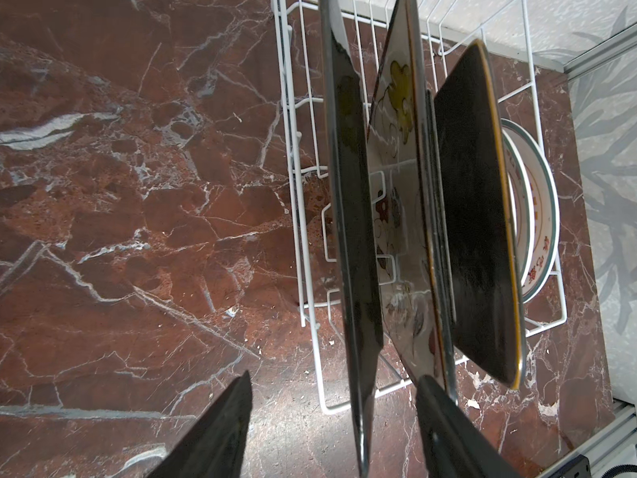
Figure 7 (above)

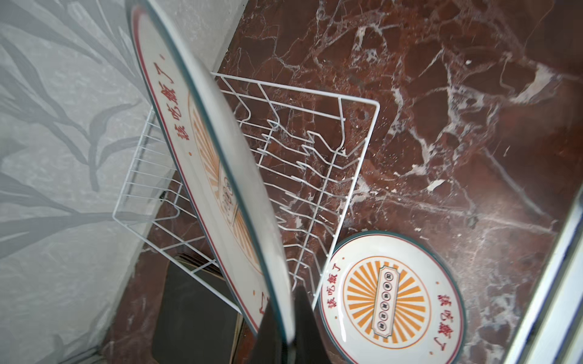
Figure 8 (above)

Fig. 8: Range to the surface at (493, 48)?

33.5 centimeters

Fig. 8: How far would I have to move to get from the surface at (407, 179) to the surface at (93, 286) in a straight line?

77.3 centimeters

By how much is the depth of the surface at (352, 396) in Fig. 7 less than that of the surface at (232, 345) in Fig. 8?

26.5 centimeters

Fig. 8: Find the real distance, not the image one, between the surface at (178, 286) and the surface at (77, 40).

46.6 centimeters

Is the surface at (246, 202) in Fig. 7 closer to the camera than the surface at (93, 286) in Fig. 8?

yep

